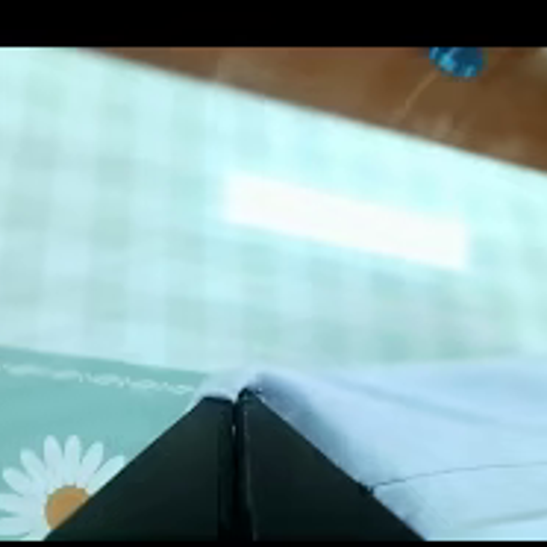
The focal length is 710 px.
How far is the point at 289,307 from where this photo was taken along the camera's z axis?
71.5cm

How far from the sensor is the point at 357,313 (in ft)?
2.457

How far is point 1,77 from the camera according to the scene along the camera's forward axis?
70.3 centimetres

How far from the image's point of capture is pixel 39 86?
2.352ft

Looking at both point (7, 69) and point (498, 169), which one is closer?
point (7, 69)

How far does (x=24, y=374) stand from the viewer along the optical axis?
56.7 cm

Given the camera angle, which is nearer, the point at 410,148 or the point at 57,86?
the point at 57,86

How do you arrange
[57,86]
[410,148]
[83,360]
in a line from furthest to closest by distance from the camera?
1. [410,148]
2. [57,86]
3. [83,360]

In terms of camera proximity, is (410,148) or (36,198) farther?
(410,148)

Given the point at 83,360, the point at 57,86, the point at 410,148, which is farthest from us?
the point at 410,148

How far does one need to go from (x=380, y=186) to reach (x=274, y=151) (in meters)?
0.139

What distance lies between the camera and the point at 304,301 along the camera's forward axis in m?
0.726

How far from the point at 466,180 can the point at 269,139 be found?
279mm

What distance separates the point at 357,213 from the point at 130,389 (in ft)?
1.163

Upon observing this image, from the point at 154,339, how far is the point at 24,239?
0.483ft

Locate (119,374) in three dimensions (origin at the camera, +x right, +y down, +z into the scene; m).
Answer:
(-0.133, 0.088, 0.601)

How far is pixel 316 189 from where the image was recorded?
2.663 feet

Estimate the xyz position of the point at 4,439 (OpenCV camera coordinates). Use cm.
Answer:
(-20.9, 12.9, 53.5)

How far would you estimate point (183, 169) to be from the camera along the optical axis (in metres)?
0.746

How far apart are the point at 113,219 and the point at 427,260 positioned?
14.51 inches

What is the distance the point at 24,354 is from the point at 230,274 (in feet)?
0.715

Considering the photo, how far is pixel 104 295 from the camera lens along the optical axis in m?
0.634

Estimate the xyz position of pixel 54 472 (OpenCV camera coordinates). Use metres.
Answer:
(-0.171, 0.155, 0.539)
